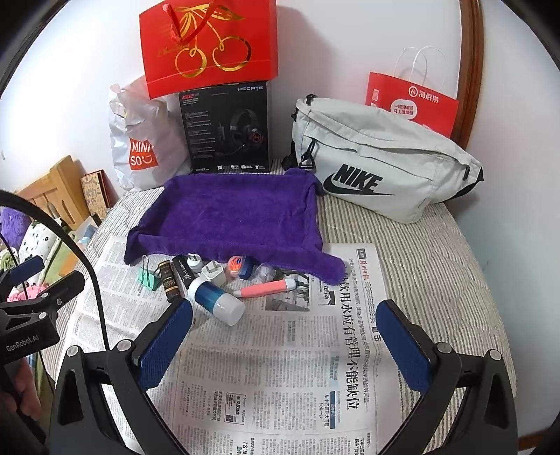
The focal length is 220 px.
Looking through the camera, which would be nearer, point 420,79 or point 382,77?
point 382,77

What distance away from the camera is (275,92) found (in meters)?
0.461

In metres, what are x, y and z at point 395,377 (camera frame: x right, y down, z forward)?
(0.139, 0.175, 0.201)

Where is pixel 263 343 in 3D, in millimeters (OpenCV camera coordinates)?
(-27, 131, 243)

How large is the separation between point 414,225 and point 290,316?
32.3 centimetres

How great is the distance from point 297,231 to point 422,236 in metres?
0.261

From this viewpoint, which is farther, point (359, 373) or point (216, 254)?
point (216, 254)

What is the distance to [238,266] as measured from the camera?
1.006ft

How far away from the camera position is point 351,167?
375mm

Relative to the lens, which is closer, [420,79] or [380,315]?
[380,315]

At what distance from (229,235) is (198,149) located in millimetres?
273

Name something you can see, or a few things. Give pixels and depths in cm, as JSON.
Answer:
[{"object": "towel tray", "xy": [231, 214], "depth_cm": 41.0}, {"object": "newspaper", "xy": [280, 368], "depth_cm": 21.9}, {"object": "grey Nike bag", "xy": [382, 165], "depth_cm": 35.2}, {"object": "pink pen", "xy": [264, 289], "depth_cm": 29.1}, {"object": "orange-blue jar", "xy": [239, 266], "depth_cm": 30.7}, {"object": "blue bottle", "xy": [215, 301], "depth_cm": 25.1}]

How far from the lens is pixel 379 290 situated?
290 millimetres

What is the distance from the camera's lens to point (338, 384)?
0.205 m

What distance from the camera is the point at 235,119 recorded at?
1.406 ft

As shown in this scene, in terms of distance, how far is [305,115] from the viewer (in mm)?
378

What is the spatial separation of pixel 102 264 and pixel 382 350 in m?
0.512

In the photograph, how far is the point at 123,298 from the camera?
276mm
